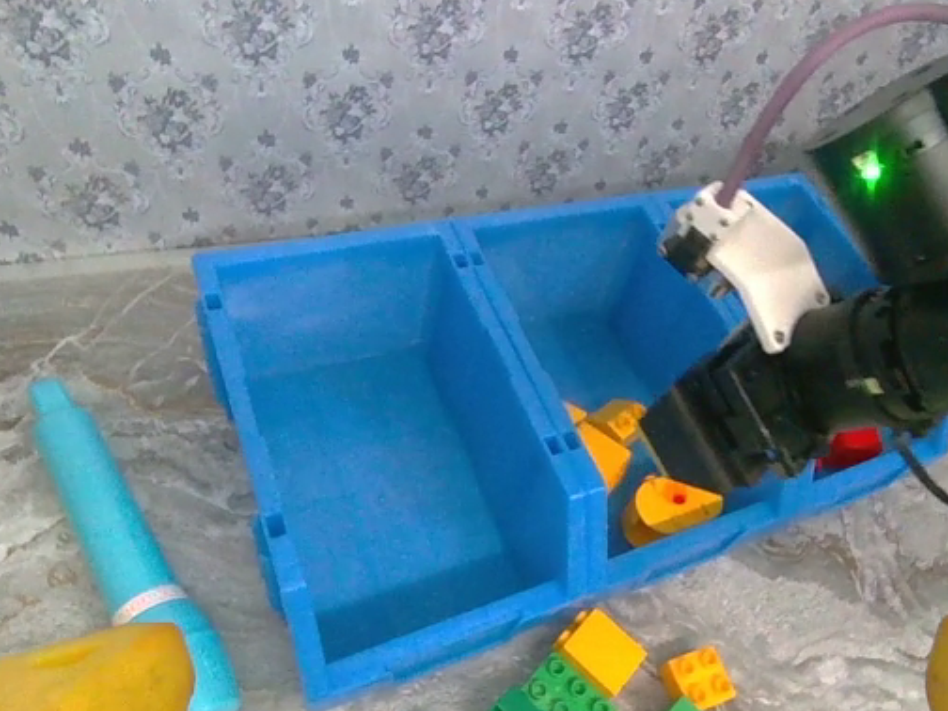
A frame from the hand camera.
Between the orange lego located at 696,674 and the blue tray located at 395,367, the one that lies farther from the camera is the blue tray.
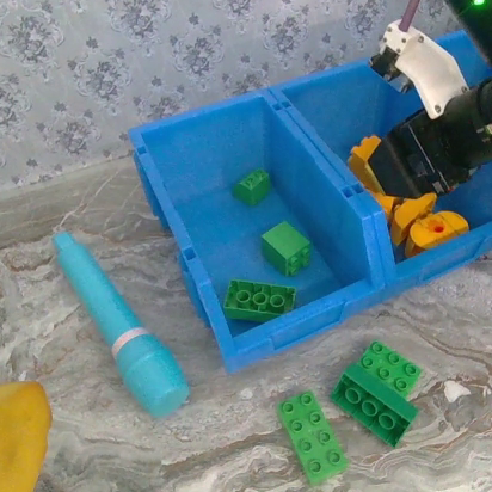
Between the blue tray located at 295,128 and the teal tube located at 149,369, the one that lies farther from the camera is the blue tray.
